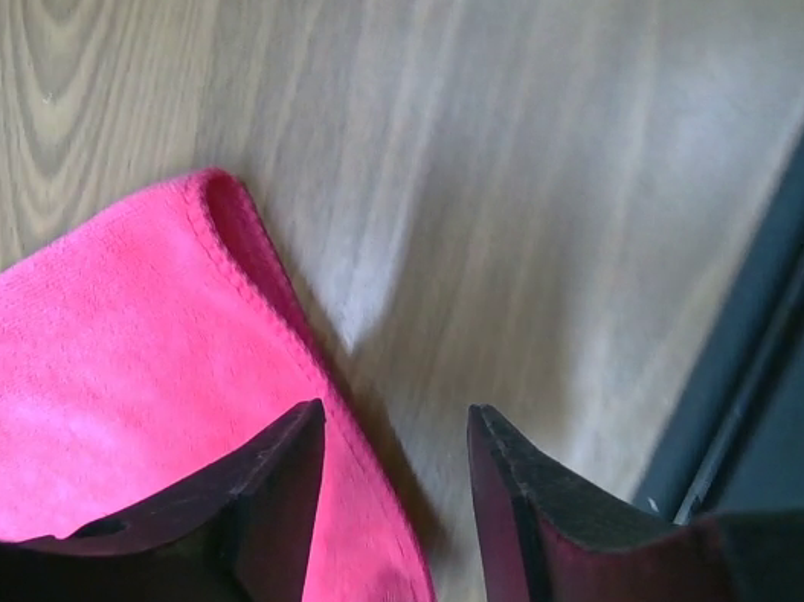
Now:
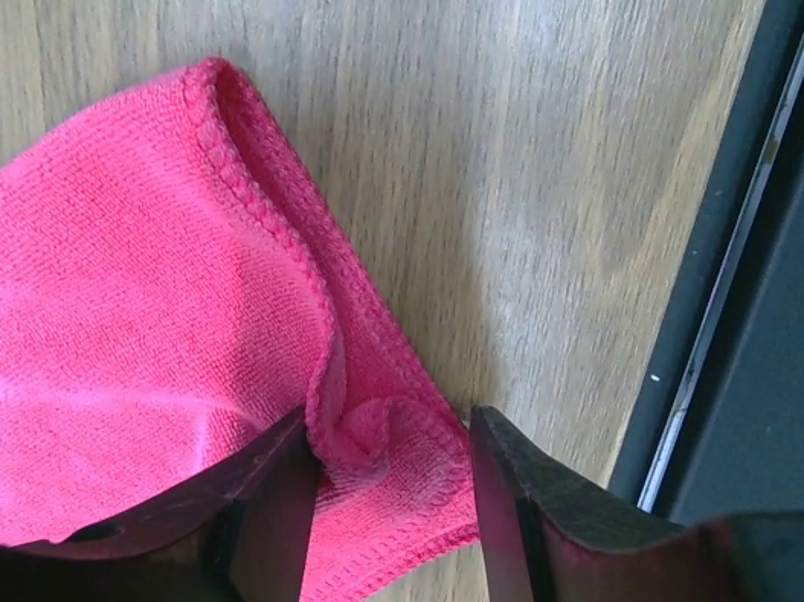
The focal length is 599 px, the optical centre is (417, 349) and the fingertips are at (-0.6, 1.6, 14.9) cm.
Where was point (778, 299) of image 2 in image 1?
[773, 454]
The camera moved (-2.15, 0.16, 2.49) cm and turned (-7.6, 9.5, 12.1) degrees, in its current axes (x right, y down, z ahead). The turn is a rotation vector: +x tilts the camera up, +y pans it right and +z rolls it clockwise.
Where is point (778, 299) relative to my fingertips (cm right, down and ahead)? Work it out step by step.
Match in image 1: (773, 454)
Lens distortion: small
Corrected for the turn = (773, 454) rotated by (7.6, -9.5, -12.1) degrees = (653, 309)
Parallax in x = 653 − 778 = -125 px
Pixels from centre = 653 − 417 = 236 px
Depth = (focal length × move right − pixels from centre × move ahead) ÷ parallax = (599 × (-2.15) − 236 × 2.49) ÷ (-125) = (-1287.85 − 587.64) ÷ (-125) = -1875.49 ÷ (-125) = 15.0 cm
Right of the camera = (x − centre x) × depth ÷ focal length = (778 − 417) × 15.0 ÷ 599 = 9.0 cm
Down from the camera = (y − centre y) × depth ÷ focal length = (299 − 349) × 15.0 ÷ 599 = -1.3 cm
From the fingertips = (right, down, depth) − fingertips = (9.0, -1.3, 15.0) − (-0.6, 1.6, 14.9) = (9.6, -2.9, 0.1) cm
Is that point where the fingertips would close? no
